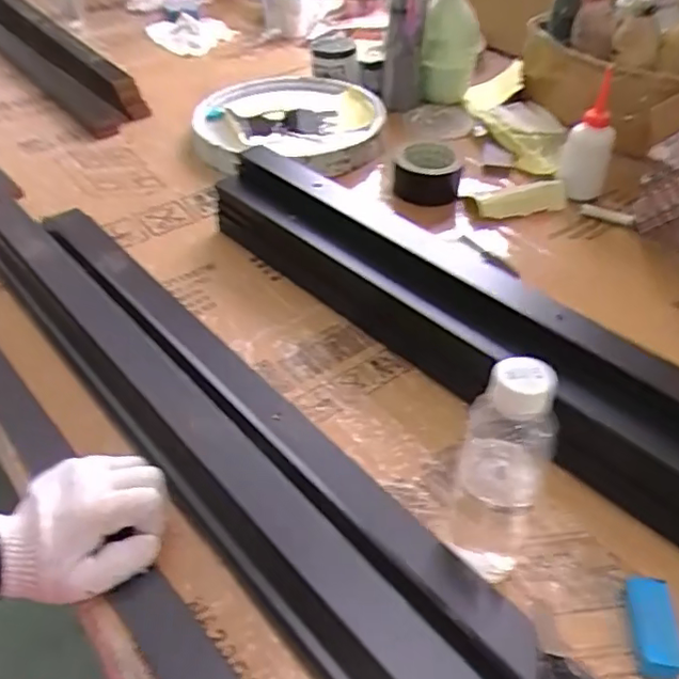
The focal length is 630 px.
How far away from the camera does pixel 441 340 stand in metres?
0.580

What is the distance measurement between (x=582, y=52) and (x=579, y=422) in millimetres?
541

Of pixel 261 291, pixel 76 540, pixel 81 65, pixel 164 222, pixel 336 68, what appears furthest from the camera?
pixel 81 65

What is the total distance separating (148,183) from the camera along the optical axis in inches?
31.93

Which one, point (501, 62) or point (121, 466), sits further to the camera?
point (501, 62)

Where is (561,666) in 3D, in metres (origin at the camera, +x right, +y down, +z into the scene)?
(0.136, 0.201, 0.388)

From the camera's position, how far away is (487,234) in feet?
2.485

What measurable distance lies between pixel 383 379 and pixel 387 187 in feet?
0.974

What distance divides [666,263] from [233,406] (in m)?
0.533

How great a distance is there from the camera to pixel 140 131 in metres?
0.901

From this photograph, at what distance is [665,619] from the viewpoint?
420 millimetres

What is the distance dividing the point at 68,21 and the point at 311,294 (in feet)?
2.889

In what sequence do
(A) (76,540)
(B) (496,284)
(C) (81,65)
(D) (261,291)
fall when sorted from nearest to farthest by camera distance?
1. (A) (76,540)
2. (B) (496,284)
3. (D) (261,291)
4. (C) (81,65)

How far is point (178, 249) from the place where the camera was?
72.6cm

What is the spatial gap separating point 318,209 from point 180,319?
182 mm

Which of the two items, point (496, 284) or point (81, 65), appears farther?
point (81, 65)

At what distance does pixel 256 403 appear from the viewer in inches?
21.07

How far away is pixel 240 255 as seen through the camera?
2.343ft

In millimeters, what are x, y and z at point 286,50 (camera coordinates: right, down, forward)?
(-84, -457, 996)

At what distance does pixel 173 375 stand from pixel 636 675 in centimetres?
39.2

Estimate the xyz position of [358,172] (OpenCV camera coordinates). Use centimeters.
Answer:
(2.4, -21.8, 82.1)

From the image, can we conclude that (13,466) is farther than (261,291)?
No

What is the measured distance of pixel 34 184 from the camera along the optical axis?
0.808 metres
